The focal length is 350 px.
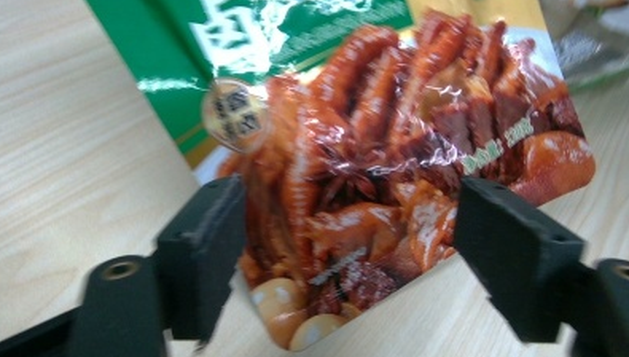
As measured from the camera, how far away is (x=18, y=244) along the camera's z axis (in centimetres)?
15.1

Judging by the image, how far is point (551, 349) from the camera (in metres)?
0.138

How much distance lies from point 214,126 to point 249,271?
0.058m

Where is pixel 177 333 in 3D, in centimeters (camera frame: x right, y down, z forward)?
(-2.8, 3.2, 7.1)

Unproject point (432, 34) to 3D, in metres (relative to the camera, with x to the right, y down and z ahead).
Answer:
(0.048, -0.059, 0.141)

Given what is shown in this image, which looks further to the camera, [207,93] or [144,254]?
[144,254]

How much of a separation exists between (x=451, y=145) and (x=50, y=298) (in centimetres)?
17.5

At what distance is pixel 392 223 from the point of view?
0.142 meters

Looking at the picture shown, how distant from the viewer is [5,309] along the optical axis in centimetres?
13.6

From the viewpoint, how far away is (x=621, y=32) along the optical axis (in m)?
0.186

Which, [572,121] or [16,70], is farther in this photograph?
[16,70]

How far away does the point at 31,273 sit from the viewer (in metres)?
0.145

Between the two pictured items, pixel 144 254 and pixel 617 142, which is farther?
pixel 617 142

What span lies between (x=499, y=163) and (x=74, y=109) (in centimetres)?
22.5

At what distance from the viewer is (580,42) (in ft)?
0.598

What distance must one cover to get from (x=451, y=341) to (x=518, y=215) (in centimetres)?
9.1

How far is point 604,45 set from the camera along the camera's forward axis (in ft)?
0.602

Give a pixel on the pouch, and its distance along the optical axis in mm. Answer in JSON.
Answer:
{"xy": [397, 169], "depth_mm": 140}
